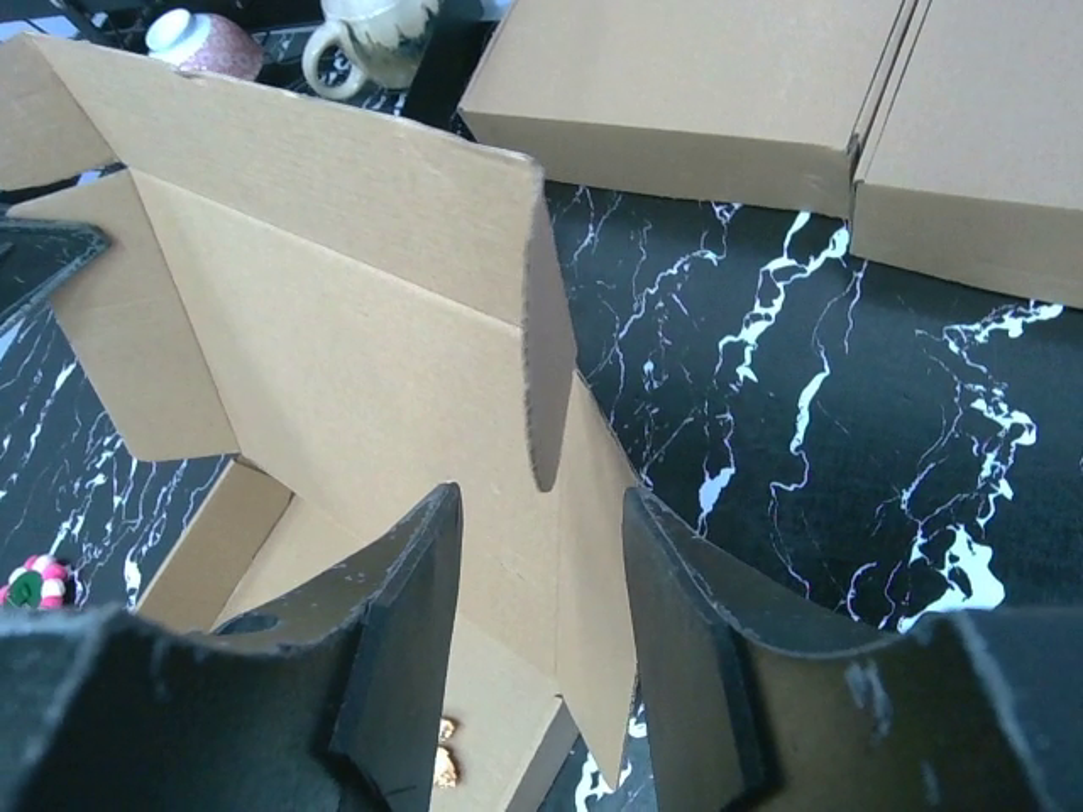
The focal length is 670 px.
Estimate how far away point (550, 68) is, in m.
0.428
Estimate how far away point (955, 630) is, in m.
0.034
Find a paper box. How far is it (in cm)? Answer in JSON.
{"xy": [972, 164], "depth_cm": 30.6}
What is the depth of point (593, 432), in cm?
17.7
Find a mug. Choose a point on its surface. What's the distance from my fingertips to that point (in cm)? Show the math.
Where the fingertips would meet: pixel (540, 499), depth ~ 14.9 cm
Mug: pixel (381, 34), depth ~ 49.9 cm
Ahead = object depth - fingertip depth = 49.9 - 14.9 = 35.0 cm
Right of the fingertips ~ -12.5 cm
Down from the fingertips ~ -30.7 cm
Straight-line distance = sqrt(ahead**2 + right**2 + down**2) = sqrt(35.0**2 + (-12.5)**2 + (-30.7)**2) = 48.2 cm
